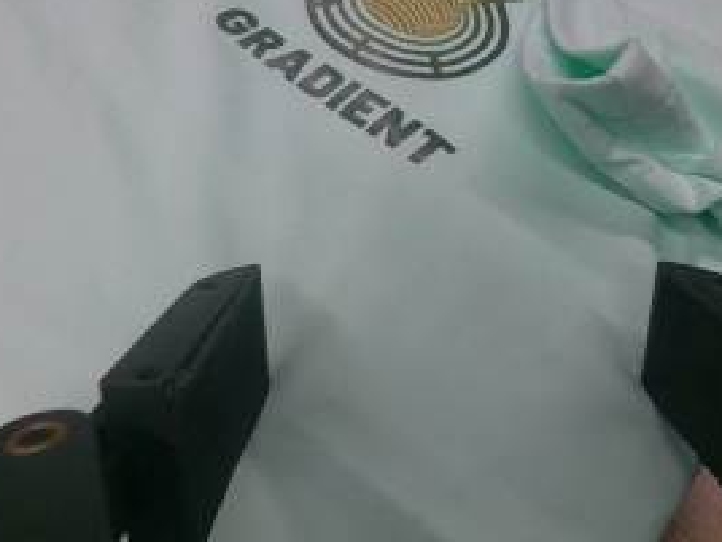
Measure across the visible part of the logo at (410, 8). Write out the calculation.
Actual size ≈ 4.7 cm
Opposite edges: (308, 8), (505, 8)
Apparent size = 505 − 308 = 197 px
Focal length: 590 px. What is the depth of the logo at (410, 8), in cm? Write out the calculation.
Distance from the camera = focal length × actual size / apparent size = 590 × 4.7 / 197 = 14.1 cm
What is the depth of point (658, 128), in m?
0.10
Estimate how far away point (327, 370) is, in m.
0.09
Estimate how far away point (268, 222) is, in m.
0.11
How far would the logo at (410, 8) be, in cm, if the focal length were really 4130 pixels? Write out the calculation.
Distance from the camera = focal length × actual size / apparent size = 4130 × 4.7 / 197 = 98.5 cm
